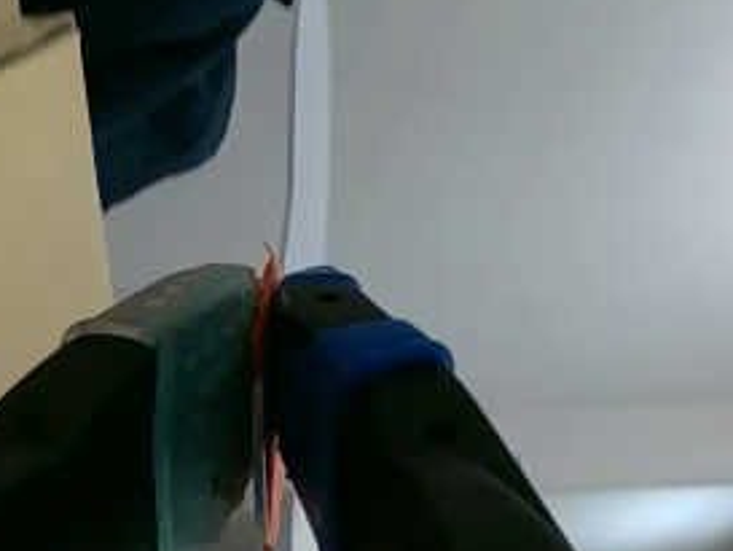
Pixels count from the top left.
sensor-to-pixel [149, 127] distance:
67 centimeters
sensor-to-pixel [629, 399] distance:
243 centimeters
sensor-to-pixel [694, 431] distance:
244 centimeters
